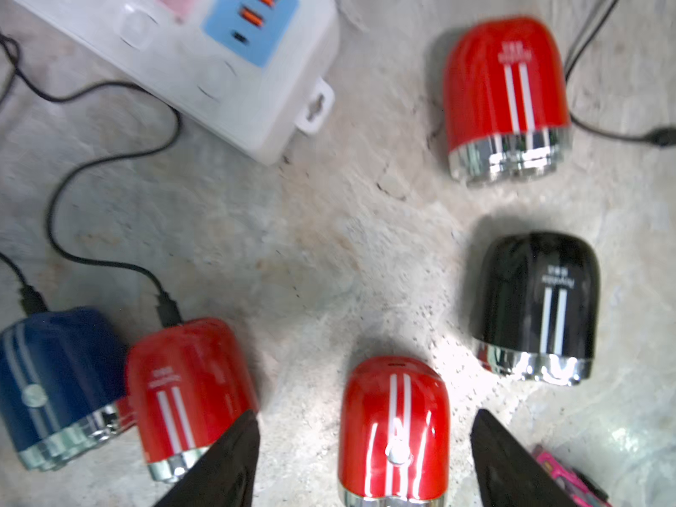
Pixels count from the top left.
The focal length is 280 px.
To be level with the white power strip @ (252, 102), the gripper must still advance 3.4 inches.
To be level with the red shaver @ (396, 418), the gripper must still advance 1.0 inches.
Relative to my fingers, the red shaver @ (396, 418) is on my right.
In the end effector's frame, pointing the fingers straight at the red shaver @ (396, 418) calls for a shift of 0.6 inches to the right and 1.4 inches down.
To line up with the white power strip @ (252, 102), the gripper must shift left.
